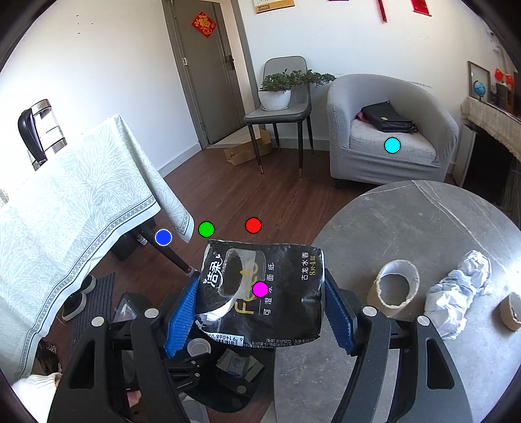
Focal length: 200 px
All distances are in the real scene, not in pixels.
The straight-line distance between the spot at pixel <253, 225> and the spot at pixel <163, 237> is twenty-two inches.
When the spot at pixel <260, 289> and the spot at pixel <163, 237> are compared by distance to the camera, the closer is the spot at pixel <260, 289>.
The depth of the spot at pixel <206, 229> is forty-three inches.
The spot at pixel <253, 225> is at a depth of forty-one inches.
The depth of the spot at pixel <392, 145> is thirty inches.
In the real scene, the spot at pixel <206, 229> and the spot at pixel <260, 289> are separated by forty-one inches, point to point.
